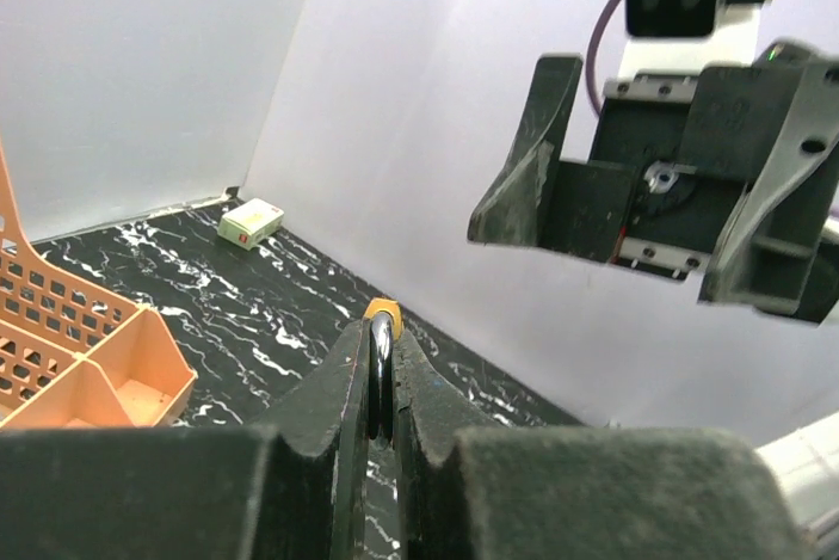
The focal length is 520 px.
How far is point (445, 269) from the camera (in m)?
0.826
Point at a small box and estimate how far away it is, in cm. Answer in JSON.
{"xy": [252, 220], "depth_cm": 79.4}
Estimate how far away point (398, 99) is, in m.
0.788
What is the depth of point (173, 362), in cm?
47.2
